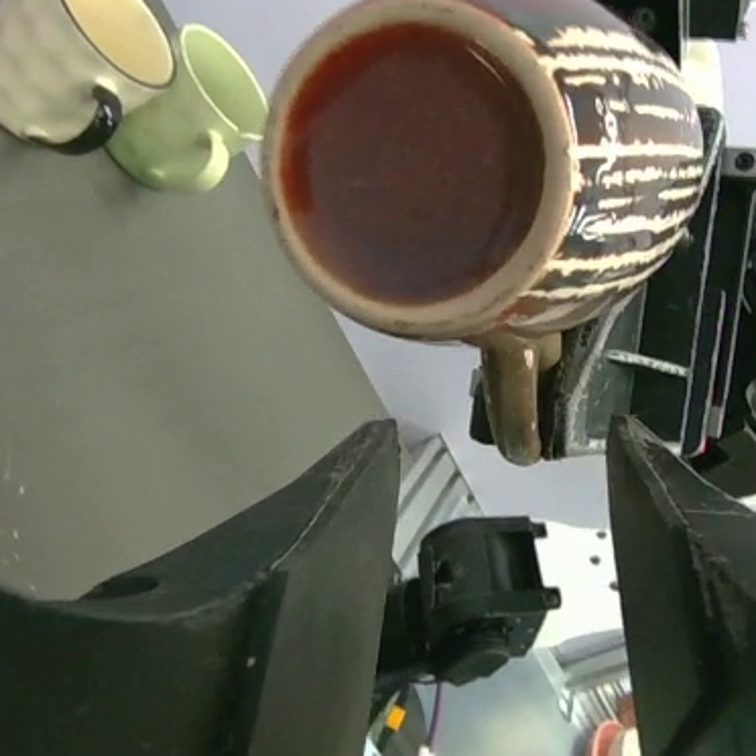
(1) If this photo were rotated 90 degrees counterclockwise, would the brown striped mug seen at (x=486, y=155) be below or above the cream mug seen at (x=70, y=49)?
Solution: Above.
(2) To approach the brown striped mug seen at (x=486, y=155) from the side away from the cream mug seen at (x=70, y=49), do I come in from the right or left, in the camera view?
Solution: Right.
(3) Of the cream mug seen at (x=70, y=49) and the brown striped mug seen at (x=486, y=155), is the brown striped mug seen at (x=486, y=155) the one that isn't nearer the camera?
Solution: No.
